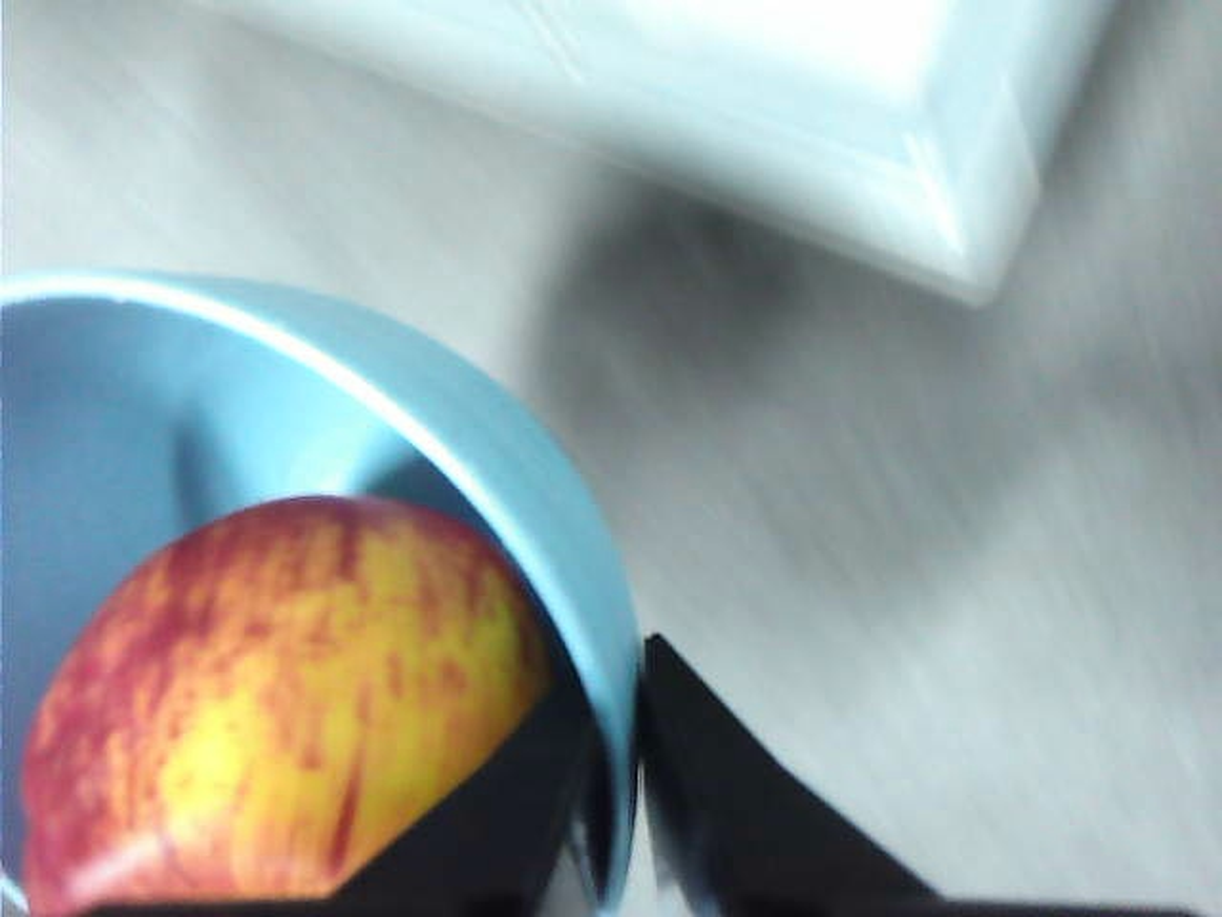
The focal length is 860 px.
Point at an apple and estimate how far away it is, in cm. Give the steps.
Location: (268, 698)
Edges: (34, 719), (547, 682)
Apparent size = √((547 − 34)² + (719 − 682)²) = 514 px
Physical size ≈ 5.8 cm
Depth = focal length × physical size / apparent size = 860 × 5.8 / 514 = 9.7 cm
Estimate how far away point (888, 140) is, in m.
0.17
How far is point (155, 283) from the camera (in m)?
0.09
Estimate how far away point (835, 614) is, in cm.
18.7
